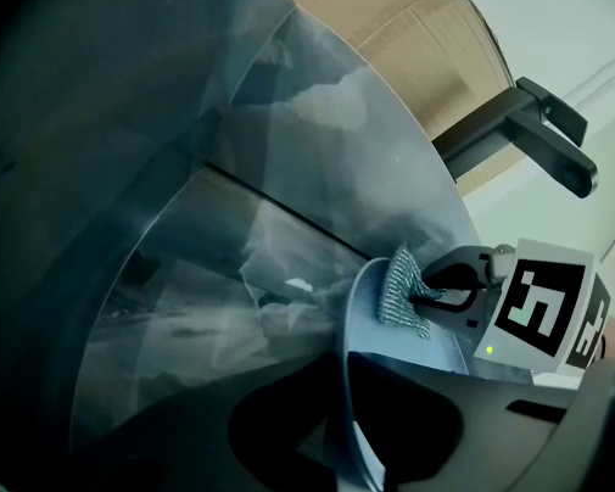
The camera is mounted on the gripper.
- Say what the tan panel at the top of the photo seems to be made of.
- Wood or a wood-like material
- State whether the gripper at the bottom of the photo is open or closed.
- It appears closed on the rim of a pale blue object.
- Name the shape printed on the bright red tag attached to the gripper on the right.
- The tag is black and white, not red; it has a blocky square marker pattern.
- Tell me which of the scrubber at x=403, y=290 and the point at x=225, y=151 sits nearer to the lens.
- the point at x=225, y=151
- Range to the point at x=363, y=294?
- ~14.9 centimeters
